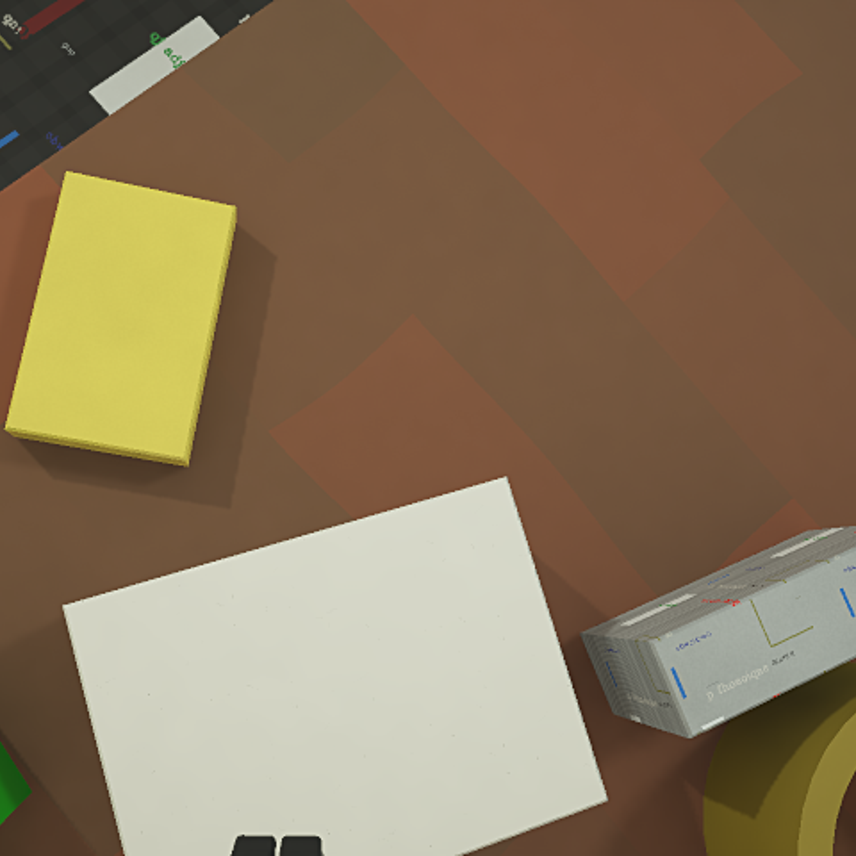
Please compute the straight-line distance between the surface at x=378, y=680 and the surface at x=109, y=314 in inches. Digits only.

5.0

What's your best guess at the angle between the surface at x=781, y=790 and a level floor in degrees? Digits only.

90

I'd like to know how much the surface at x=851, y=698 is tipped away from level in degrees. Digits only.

90

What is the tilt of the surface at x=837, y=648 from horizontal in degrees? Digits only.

0

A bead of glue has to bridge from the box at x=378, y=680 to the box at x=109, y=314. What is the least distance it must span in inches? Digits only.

1.2

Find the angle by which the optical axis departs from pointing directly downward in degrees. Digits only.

16

